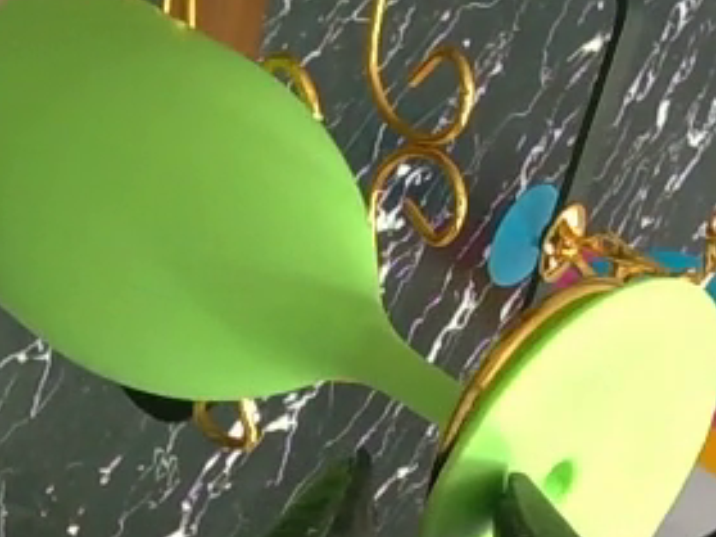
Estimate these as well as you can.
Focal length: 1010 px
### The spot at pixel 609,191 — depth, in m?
That's 0.738 m.

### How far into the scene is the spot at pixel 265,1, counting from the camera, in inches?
Roughly 16.3 in from the viewpoint.

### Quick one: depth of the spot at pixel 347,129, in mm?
The spot at pixel 347,129 sits about 501 mm away.

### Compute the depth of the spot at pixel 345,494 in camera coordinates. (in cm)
It's roughly 12.4 cm from the lens.

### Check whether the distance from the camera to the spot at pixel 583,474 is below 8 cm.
No.

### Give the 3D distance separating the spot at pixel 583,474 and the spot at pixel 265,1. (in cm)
The distance is about 30.1 cm.

